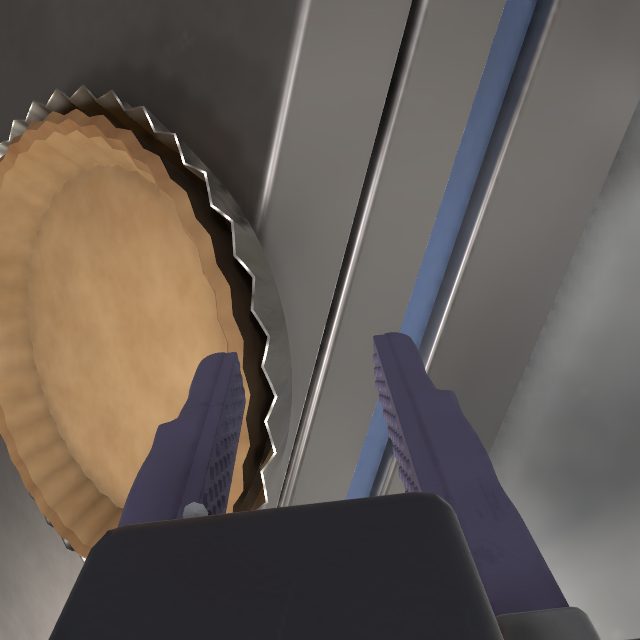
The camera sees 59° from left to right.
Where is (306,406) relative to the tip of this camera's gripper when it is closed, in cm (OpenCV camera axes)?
(-0.4, 3.4, 15.4)

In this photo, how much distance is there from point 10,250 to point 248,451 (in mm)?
195

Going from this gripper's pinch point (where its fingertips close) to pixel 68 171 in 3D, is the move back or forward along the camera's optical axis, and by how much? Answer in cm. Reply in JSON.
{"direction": "forward", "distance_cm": 10.2}

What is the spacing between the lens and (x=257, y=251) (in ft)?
0.697

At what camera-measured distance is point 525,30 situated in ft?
1.174

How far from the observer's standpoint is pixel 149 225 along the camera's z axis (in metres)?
0.244

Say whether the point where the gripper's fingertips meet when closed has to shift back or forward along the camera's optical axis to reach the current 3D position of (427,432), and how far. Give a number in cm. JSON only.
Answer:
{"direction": "back", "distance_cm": 5.5}

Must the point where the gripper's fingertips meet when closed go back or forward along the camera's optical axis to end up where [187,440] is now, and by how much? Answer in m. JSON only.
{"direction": "back", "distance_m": 0.047}

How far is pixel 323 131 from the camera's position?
22.5 centimetres

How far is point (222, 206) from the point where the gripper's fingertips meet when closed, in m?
0.072

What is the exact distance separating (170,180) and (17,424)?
0.656 ft

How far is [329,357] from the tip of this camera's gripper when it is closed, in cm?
14.1

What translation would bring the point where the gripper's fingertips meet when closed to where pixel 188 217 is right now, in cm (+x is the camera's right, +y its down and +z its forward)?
(-4.2, -5.0, 3.0)

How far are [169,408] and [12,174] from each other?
13.8 cm

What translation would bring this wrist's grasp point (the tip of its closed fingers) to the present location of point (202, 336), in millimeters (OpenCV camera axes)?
(-45, -8, 67)

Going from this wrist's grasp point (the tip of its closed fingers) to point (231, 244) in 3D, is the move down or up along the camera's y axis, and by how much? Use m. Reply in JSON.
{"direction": "up", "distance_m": 0.043}

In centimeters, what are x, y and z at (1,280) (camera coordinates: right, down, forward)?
(-17.6, -2.2, 31.4)

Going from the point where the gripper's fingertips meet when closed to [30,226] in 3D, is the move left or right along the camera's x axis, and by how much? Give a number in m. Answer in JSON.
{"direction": "left", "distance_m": 0.149}

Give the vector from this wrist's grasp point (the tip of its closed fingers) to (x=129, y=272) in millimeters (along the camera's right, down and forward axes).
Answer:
(-83, -36, 90)

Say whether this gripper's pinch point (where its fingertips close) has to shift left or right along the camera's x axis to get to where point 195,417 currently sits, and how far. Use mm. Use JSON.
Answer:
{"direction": "left", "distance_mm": 25}
